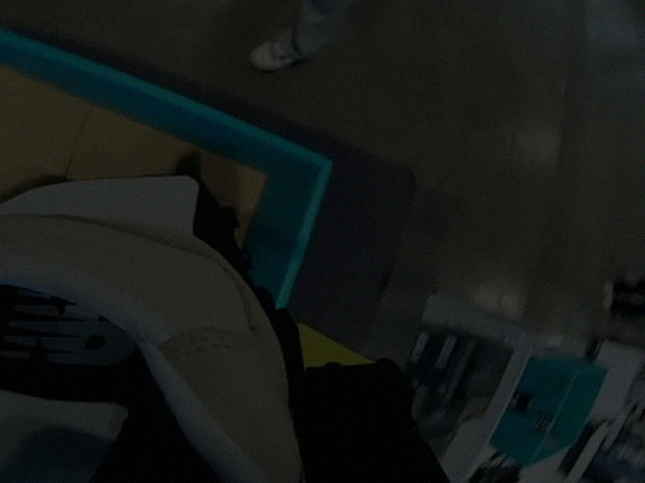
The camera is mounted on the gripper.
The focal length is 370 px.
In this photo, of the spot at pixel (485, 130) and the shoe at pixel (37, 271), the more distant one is the spot at pixel (485, 130).
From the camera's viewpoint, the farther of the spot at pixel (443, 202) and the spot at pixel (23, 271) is the spot at pixel (443, 202).
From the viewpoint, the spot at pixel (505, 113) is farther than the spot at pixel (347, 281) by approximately 128 centimeters.
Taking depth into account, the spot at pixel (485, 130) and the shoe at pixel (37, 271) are 195 centimeters apart.
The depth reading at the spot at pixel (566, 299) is 245 centimeters.
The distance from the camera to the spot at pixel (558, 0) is 204 centimeters.
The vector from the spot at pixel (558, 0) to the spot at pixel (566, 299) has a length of 234 centimeters.
